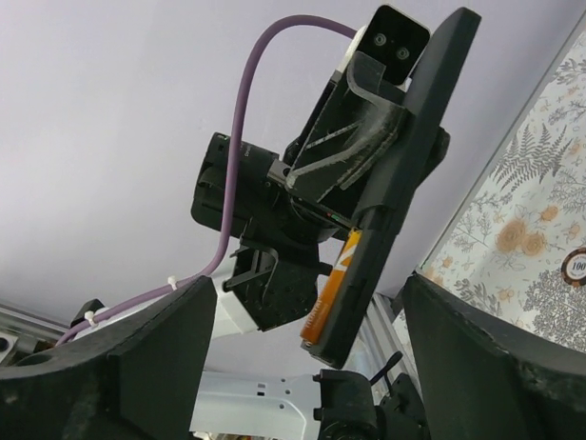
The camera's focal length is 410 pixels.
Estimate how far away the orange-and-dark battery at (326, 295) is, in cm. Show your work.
Physical span ≈ 4.4 cm
Edges: (307, 342), (354, 229)
Span in pixels = √((354 - 307)² + (342 - 229)²) = 122 px
Distance = focal length · physical span / span in pixels = 410 · 4.4 / 122 = 14.8 cm
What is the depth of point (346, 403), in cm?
45.0
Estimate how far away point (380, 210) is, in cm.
14.4
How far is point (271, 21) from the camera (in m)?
0.595
